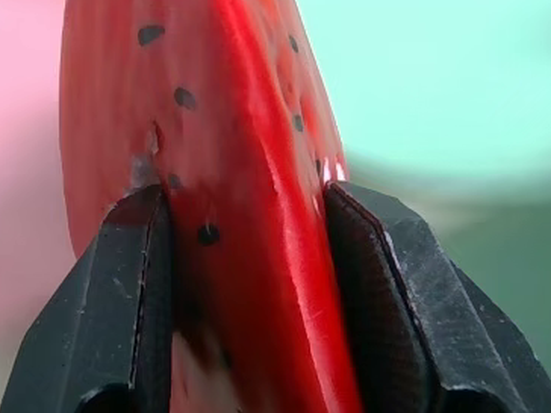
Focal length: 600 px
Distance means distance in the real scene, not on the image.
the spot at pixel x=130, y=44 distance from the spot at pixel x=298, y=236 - 4.2 centimetres
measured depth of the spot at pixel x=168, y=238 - 8.4 centimetres
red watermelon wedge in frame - True
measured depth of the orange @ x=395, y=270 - Not in view
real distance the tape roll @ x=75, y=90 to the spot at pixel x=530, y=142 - Not in view
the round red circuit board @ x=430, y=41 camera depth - No round red circuit board in view
